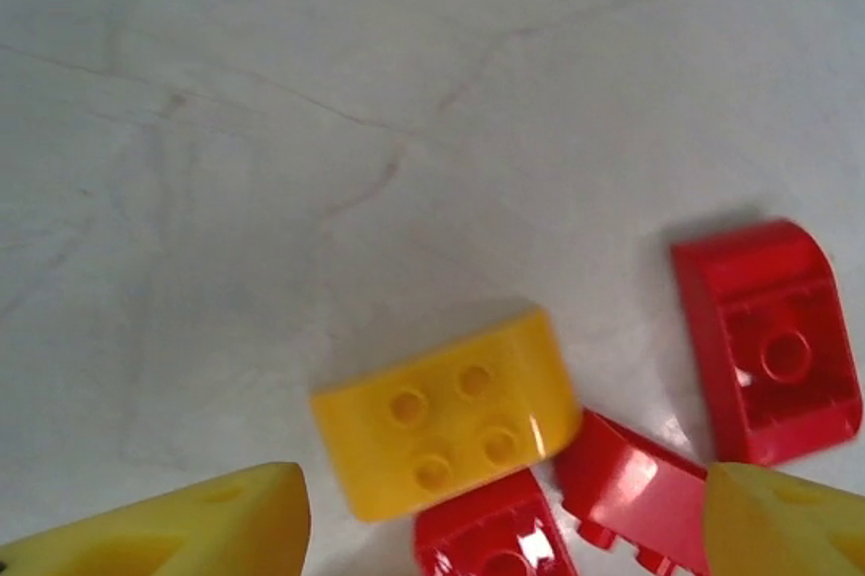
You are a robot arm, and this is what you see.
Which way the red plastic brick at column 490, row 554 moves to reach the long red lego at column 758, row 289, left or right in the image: right.
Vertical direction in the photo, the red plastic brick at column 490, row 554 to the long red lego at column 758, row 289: up.
